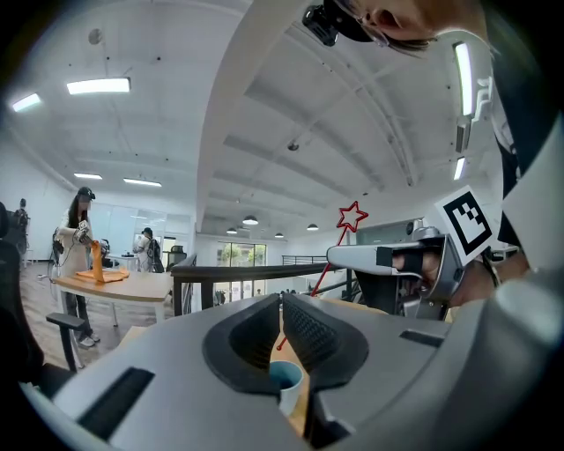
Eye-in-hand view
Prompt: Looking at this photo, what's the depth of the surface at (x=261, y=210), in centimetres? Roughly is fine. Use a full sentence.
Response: Looking through the camera, the surface at (x=261, y=210) is about 721cm away.

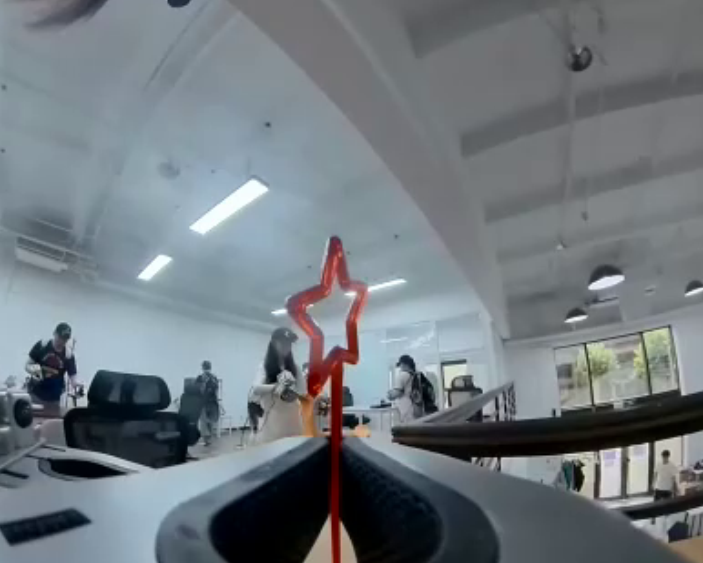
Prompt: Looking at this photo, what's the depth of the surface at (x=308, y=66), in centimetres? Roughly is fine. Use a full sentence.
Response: Looking through the camera, the surface at (x=308, y=66) is about 89cm away.

